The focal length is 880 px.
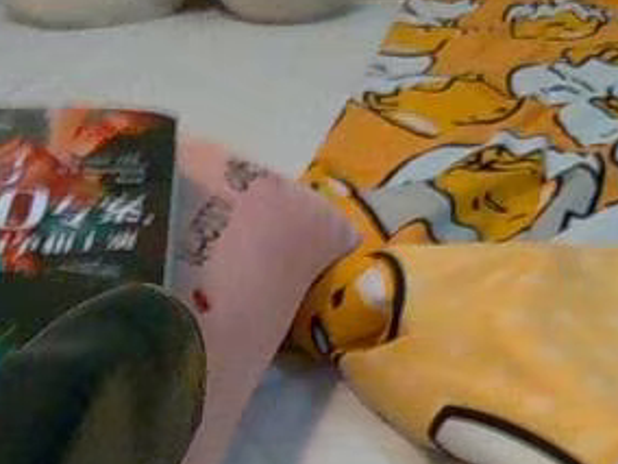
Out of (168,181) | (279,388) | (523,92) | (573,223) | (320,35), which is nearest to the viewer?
(168,181)

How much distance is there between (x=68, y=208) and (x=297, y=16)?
85.4 centimetres

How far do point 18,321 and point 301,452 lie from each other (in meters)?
0.15

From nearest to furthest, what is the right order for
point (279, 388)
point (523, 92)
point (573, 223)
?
1. point (279, 388)
2. point (573, 223)
3. point (523, 92)

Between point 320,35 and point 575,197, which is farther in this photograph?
point 320,35

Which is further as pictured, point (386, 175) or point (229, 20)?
point (229, 20)

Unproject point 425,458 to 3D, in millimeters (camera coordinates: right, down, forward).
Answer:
(49, 95, 369)

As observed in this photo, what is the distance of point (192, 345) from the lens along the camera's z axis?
10.4 cm

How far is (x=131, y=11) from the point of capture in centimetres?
118.9

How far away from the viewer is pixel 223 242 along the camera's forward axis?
0.37 m

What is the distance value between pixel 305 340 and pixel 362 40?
2.159 feet

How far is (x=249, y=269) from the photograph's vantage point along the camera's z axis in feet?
1.23

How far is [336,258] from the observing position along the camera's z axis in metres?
0.46

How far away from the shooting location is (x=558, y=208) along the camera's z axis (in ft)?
1.86

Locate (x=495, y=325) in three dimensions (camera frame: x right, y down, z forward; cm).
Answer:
(8.1, 4.1, 37.8)

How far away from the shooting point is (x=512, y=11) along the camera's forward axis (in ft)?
3.49

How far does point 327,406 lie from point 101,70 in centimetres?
65.9

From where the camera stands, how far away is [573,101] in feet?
2.50

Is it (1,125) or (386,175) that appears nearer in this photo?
(1,125)

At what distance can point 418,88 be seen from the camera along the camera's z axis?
0.83 meters

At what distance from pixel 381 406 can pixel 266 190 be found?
11.3cm

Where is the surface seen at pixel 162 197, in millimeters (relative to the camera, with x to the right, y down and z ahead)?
(-53, -13, 329)

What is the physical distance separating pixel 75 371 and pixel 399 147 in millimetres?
623
